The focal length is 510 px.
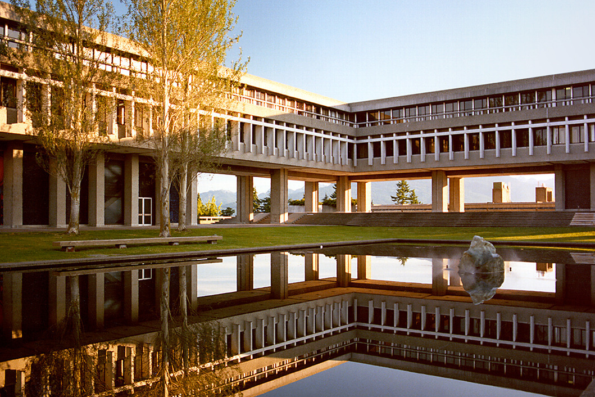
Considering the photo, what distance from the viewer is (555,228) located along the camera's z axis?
117 feet

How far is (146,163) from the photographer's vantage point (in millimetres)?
40359

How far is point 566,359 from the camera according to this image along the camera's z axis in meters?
5.97

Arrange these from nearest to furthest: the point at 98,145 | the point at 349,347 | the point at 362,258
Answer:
the point at 349,347 < the point at 362,258 < the point at 98,145

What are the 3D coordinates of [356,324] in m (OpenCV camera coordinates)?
(0.90, 1.92, 7.82)

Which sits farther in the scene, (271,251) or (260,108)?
(260,108)

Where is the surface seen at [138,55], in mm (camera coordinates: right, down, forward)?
(-10983, -9835, 35275)

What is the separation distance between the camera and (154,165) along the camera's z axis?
133ft

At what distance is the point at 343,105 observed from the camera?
5937 centimetres

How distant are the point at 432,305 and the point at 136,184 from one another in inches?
1294

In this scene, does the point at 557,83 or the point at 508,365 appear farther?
the point at 557,83

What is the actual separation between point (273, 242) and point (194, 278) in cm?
1263

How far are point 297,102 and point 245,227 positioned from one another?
19.6 metres

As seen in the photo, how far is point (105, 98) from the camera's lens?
25.4m

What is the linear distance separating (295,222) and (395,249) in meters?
28.8

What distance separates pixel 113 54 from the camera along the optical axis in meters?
30.2

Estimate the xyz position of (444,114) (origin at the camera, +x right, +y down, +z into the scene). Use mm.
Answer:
(15561, -8875, 54036)

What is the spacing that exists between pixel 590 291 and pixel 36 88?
24.9 m

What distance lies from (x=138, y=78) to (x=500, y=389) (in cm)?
2346

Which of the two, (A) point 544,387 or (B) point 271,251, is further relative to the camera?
(B) point 271,251

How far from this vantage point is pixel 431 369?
5.69 m

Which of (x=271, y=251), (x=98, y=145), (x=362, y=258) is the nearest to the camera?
(x=362, y=258)

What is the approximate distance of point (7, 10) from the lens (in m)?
30.3
